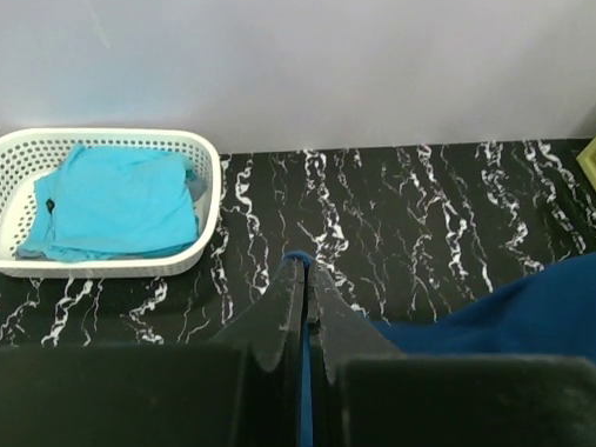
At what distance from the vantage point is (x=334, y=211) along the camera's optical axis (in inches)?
30.62

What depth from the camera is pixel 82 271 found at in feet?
2.096

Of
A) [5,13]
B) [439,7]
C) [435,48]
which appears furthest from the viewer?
[435,48]

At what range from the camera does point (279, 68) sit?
679mm

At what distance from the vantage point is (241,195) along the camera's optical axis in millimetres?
782

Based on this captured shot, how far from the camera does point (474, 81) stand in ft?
2.455

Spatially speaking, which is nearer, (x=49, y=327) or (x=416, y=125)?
(x=49, y=327)

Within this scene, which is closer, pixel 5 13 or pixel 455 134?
pixel 5 13

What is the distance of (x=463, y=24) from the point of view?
2.133 ft

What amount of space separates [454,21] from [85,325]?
677 mm

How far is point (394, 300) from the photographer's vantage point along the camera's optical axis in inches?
27.39

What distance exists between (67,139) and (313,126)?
1.302 ft

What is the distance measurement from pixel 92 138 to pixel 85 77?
11.1 centimetres

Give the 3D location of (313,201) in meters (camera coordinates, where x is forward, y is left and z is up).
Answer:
(0.784, -0.027, 0.037)

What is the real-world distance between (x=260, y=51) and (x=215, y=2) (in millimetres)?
94

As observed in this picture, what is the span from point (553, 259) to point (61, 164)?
0.822 m

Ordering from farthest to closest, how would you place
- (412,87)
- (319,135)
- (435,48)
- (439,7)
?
1. (319,135)
2. (412,87)
3. (435,48)
4. (439,7)

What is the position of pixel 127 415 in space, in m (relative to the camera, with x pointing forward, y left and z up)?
(0.036, 0.013, -0.015)

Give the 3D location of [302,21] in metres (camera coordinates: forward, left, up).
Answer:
(0.616, -0.007, 0.274)

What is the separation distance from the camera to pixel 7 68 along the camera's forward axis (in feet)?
2.047

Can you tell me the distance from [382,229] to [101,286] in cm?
44.3

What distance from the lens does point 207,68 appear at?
0.664 metres
